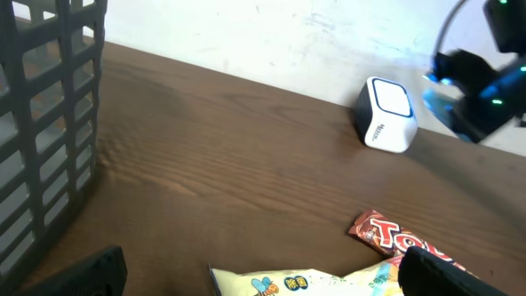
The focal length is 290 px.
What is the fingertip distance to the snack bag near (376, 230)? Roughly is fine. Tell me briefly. Estimated at 27 cm.
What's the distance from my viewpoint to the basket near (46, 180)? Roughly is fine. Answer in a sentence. The basket sits about 18 cm away.
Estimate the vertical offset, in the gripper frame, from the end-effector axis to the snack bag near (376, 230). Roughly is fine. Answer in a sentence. Go 14 cm down.
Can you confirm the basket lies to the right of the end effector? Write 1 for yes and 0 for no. 0
